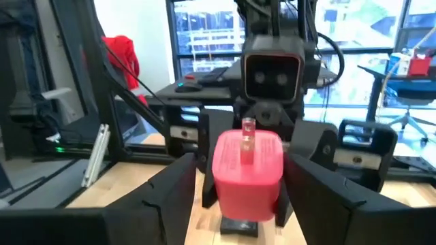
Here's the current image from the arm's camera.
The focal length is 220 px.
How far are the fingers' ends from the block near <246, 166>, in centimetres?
0.6 centimetres

